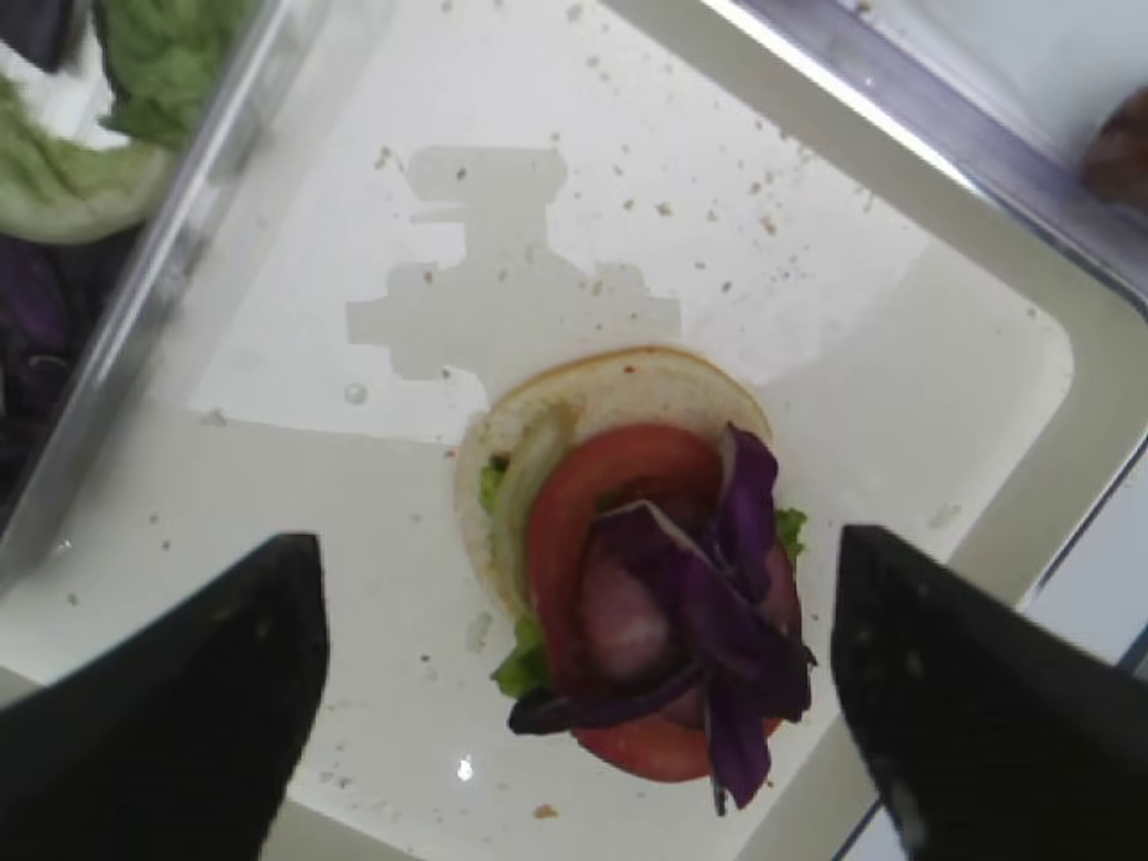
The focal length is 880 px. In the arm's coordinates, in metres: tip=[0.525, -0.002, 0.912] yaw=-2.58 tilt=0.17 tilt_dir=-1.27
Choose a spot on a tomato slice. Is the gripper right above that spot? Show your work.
Tomato slice: pixel (612, 483)
Where the gripper would land: (558, 414)
Gap right in the image ~ 0.013 m
Gap up in the image ~ -0.015 m
Image right, in the arm's axes = (cos(yaw), sin(yaw)) = (cos(-2.58), sin(-2.58)) = (-0.846, -0.533)
Image up, in the arm's axes = (-sin(yaw), cos(yaw)) = (0.533, -0.846)
Move = gap right * image right + gap up * image up = 0.013 * (-0.846, -0.533) + (-0.015) * (0.533, -0.846) = (-0.019, 0.006) m
Target = tip + move = (0.525, -0.002) + (-0.019, 0.006) = (0.506, 0.004) m
Length of the move = sqrt((-0.019)**2 + 0.006**2) = 0.01992 m
Lined up (within 0.02 m)? 0.01992 < 0.02, so yes
